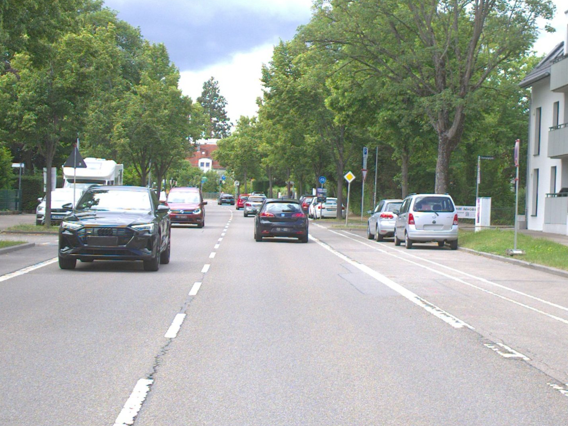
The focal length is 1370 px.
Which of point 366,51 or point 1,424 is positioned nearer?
point 1,424

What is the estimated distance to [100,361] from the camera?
40.8 ft

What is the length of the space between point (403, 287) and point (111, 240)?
621cm

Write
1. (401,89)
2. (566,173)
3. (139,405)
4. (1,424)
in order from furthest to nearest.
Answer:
(566,173), (401,89), (139,405), (1,424)

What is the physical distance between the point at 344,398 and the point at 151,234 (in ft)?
54.3

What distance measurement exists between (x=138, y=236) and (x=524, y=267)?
9.61m

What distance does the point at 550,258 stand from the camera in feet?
107

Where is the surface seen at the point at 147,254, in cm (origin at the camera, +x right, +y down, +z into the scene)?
(-266, 79, 2671)

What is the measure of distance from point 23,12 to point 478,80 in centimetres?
2366

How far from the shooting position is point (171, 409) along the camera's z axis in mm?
9833

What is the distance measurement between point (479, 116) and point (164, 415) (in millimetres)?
52872

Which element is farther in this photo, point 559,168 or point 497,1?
point 559,168

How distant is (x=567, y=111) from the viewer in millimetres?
60508

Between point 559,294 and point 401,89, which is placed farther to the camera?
point 401,89

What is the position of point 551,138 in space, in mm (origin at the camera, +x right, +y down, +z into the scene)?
(12479, -3454, 64057)

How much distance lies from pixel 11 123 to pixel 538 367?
3663 cm

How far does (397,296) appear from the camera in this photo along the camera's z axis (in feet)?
70.7

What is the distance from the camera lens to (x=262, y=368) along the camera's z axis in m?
12.2

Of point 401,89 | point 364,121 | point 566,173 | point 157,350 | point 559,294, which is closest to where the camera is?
point 157,350

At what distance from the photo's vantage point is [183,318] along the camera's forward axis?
16850 mm

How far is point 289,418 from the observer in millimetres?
9590

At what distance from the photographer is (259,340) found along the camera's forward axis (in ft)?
47.7

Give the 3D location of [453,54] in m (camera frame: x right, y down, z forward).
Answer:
(6.78, -6.30, 54.84)
